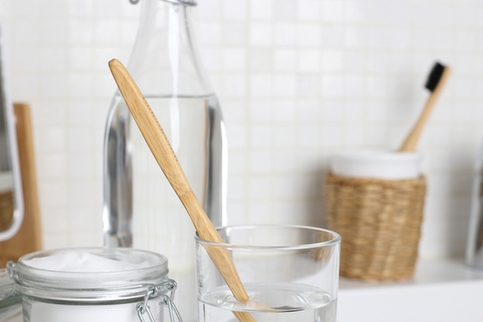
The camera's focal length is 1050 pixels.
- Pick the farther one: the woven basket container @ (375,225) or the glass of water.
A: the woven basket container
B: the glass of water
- A: the woven basket container
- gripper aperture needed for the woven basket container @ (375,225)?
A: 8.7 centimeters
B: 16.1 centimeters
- A: 8.7 centimeters
